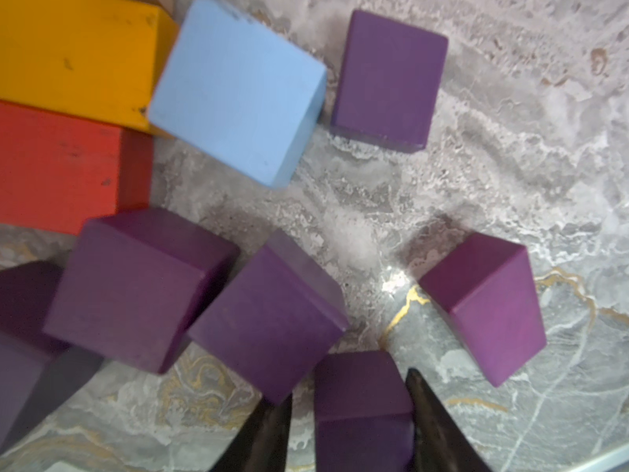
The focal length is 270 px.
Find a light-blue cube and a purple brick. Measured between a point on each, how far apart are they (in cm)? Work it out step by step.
Light-blue cube: at (240, 91), depth ≈ 5.9 cm
Purple brick: at (479, 284), depth ≈ 7.8 cm
Difference in the image plane ≈ 7.6 cm
Depth difference = 7.8 − 5.9 = 1.9 cm
Straight-line distance = √(difference in the image plane² + depth difference²) = √(7.6² + 1.9²) = 7.8 cm
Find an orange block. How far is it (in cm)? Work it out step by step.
Position in the image: (62, 169)
Edge pixels: (49, 230), (66, 115)
Size in the image = √((66 − 49)² + (230 − 115)²) = 116 px
Real size ≈ 2.9 cm
Depth = focal length × real size / size in the image = 270 × 2.9 / 116 = 6.8 cm
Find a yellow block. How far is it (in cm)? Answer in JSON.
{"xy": [67, 56], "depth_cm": 6.6}
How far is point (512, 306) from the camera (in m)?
0.087
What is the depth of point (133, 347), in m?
0.064
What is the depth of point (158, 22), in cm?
6.8
